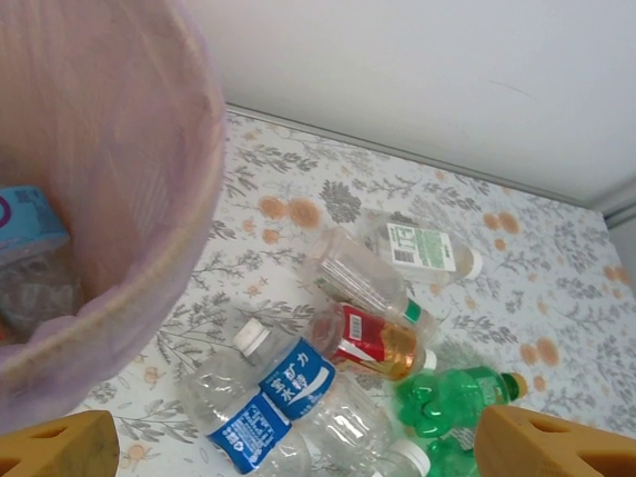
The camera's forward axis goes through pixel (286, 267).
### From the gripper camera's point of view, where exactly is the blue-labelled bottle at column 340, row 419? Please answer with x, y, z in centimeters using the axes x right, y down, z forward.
(4.5, 13.1, 37.4)

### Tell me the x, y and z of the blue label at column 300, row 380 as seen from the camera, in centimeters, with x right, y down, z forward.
(1.1, 9.5, 36.7)

